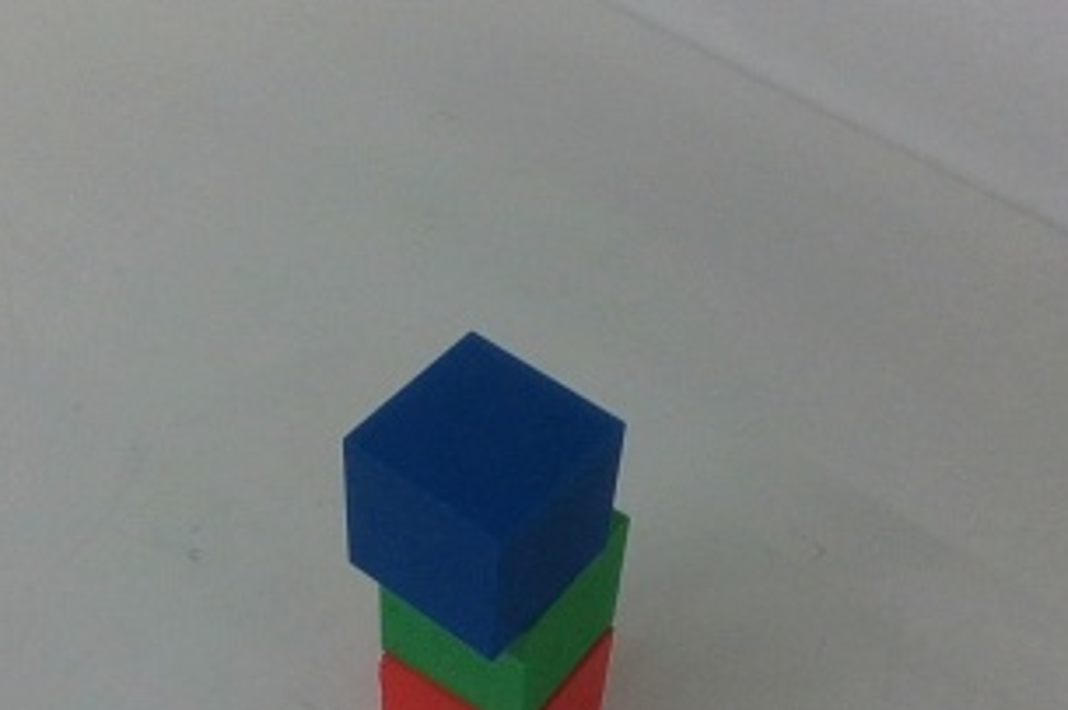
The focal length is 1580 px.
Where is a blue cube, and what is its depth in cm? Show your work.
Pixel: (484, 456)
Endpoints: (372, 413), (587, 564)
Apparent size = sqrt((587 - 372)^2 + (564 - 413)^2) = 263 px
True size ≈ 6.8 cm
Distance = focal length * true size / apparent size = 1580 * 6.8 / 263 = 40.9 cm
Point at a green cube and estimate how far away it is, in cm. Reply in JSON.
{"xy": [509, 683], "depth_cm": 41.9}
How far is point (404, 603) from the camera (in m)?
0.43
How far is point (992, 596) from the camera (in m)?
0.54
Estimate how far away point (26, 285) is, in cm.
62.2
